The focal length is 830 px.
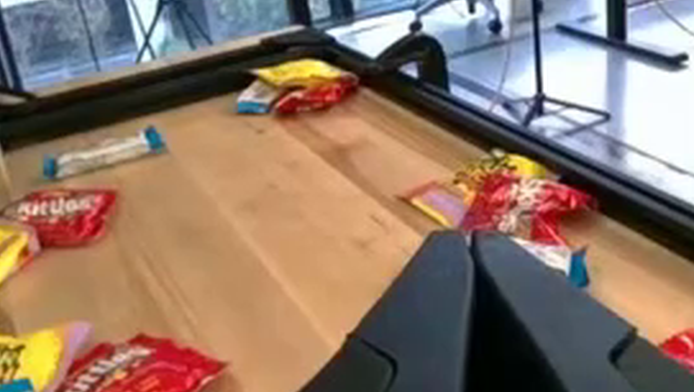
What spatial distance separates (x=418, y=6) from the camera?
13.115ft

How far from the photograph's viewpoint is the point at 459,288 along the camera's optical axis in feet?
0.283

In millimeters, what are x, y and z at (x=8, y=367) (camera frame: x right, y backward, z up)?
(-159, -410, -80)

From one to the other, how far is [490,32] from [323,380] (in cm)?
391.0

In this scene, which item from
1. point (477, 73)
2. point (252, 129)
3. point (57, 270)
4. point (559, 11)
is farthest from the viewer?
point (559, 11)

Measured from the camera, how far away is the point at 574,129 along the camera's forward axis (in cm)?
273.2

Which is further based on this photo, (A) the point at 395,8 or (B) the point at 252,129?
(A) the point at 395,8

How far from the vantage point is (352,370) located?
2.73 inches

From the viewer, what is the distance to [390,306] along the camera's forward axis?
0.271 ft

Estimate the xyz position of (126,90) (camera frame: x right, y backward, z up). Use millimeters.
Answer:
(-207, -796, 101)

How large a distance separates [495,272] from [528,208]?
39.1 cm

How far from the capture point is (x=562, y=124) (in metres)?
2.790

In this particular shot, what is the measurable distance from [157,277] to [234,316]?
6.9cm

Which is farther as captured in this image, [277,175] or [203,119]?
[203,119]

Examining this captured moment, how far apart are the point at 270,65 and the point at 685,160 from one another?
6.334 feet

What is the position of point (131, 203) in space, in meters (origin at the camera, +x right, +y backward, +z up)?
(-0.149, -0.591, -0.004)

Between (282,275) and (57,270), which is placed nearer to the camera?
(282,275)

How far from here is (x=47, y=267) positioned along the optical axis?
52.2 cm

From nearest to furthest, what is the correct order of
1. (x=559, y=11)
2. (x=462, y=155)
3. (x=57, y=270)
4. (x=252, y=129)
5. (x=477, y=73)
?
(x=57, y=270), (x=462, y=155), (x=252, y=129), (x=477, y=73), (x=559, y=11)

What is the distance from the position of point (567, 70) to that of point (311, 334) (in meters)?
3.031

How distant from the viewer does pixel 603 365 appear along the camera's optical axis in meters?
0.069

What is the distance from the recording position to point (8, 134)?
0.724 m

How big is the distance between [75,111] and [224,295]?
0.359 m
